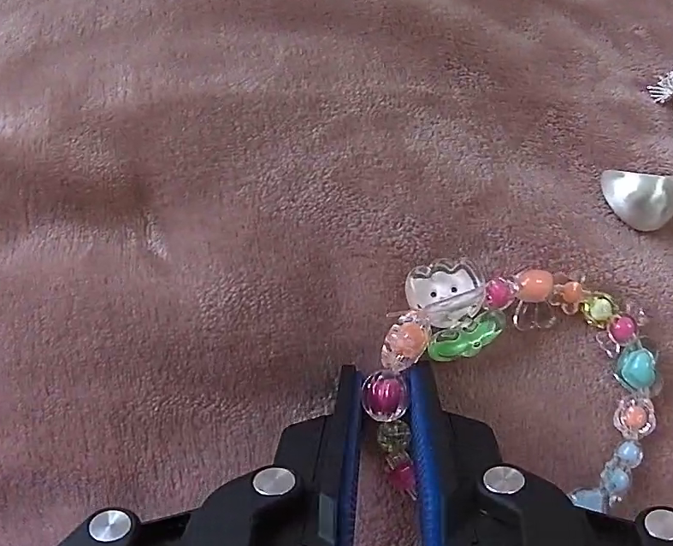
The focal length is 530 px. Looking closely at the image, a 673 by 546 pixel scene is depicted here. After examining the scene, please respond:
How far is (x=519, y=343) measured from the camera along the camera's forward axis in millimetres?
123

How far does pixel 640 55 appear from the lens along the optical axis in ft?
0.506

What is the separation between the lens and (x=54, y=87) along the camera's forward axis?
136 millimetres

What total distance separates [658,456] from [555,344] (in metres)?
0.045

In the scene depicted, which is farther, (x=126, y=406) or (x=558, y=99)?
(x=558, y=99)

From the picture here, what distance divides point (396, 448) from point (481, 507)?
0.128ft

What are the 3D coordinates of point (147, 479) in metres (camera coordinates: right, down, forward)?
(-0.044, 0.047, 0.109)

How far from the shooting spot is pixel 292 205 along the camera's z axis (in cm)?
13.0

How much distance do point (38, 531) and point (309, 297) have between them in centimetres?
9.1

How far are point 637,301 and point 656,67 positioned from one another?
0.092 metres

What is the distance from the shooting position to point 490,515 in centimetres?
7.4

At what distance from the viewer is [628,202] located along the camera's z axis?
0.135 metres

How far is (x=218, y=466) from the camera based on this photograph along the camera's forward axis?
11.1cm

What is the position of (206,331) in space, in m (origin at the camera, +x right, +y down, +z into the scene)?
(-0.030, 0.014, 0.120)

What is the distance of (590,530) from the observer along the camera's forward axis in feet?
0.227

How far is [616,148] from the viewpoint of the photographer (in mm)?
143

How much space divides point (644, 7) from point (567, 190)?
0.101m

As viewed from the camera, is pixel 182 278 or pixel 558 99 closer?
pixel 182 278

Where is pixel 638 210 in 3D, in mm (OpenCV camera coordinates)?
(88, -18, 134)

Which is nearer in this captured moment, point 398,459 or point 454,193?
point 398,459

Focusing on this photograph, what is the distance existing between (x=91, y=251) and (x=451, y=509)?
0.103 metres
